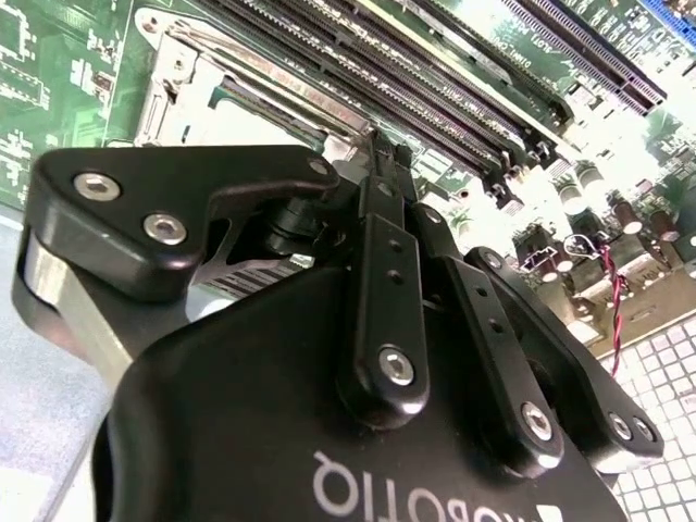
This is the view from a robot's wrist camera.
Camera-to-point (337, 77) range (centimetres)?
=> 14.3 centimetres
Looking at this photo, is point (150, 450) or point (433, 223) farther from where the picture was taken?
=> point (433, 223)
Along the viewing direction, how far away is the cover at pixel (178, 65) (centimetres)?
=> 14.1 centimetres
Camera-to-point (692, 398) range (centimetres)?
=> 15.2 centimetres
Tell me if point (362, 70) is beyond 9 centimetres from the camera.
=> yes
